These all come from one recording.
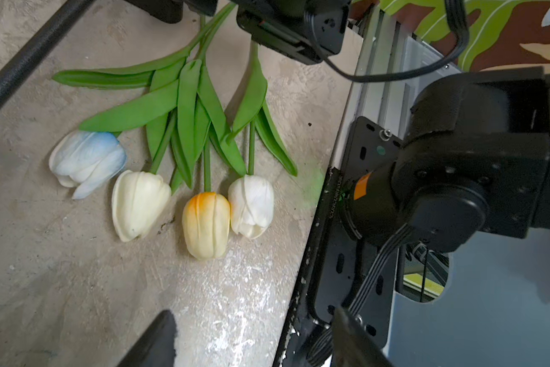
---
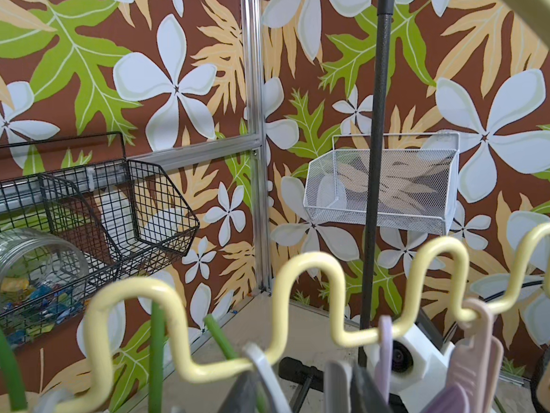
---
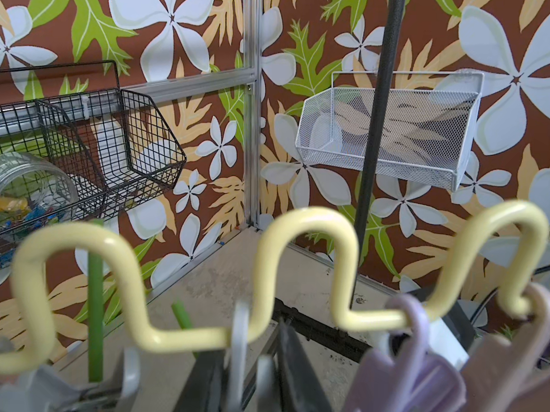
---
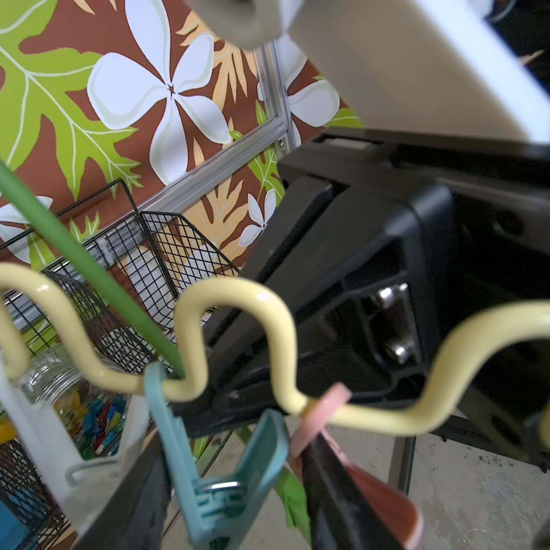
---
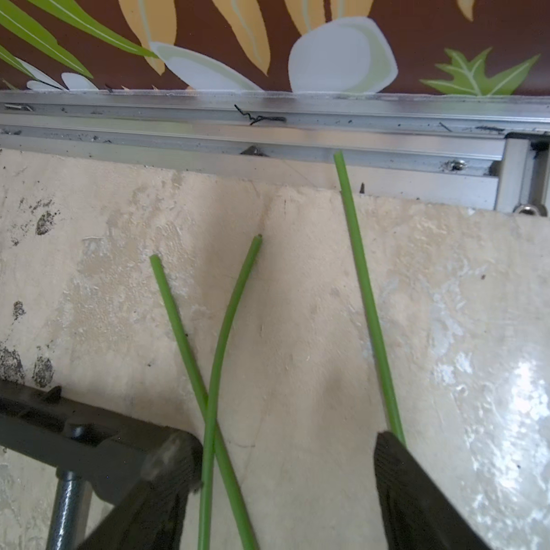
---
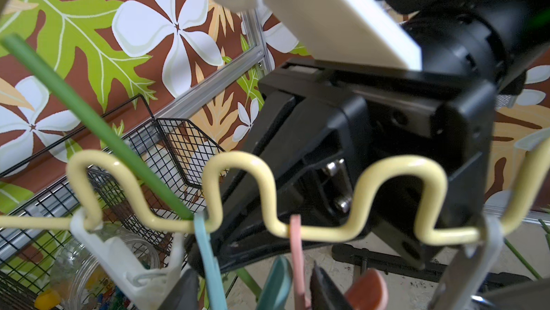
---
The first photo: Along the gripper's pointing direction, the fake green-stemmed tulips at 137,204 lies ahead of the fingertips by nine centimetres.
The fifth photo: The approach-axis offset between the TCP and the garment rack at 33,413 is six centimetres.
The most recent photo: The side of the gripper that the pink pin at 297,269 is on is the right.
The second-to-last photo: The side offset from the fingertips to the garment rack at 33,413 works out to fourteen centimetres to the left.
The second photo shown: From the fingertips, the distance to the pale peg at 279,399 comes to one centimetre.
